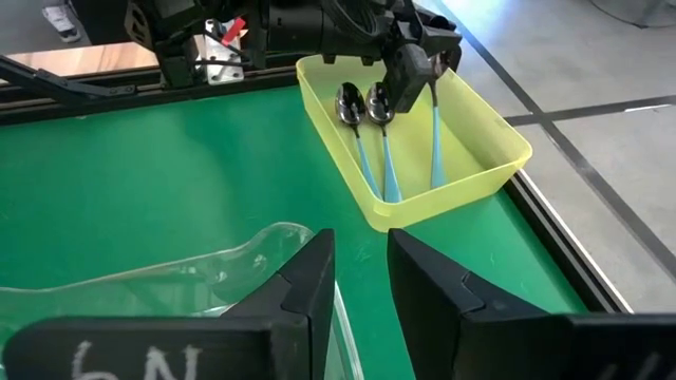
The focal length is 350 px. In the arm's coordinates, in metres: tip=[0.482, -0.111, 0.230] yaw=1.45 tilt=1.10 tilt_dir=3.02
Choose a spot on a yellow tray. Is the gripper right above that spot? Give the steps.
Yellow tray: at (481, 174)
Going straight down, the gripper lands: below the image
Gap right in the image ≈ 0.135 m
Gap up in the image ≈ 0.181 m
Image right, in the arm's axes = (cos(yaw), sin(yaw)) = (cos(1.45), sin(1.45)) = (0.121, 0.993)
Image up, in the arm's axes = (-sin(yaw), cos(yaw)) = (-0.993, 0.121)
Move = gap right * image right + gap up * image up = 0.135 * (0.121, 0.993) + 0.181 * (-0.993, 0.121) = (-0.163, 0.156) m
New position = tip + move = (0.482, -0.111) + (-0.163, 0.156) = (0.319, 0.045) m
Distance to move = sqrt((-0.163)^2 + 0.156^2) = 0.226 m
Lined up (within 0.02 m)? 0.226 >= 0.02, so no
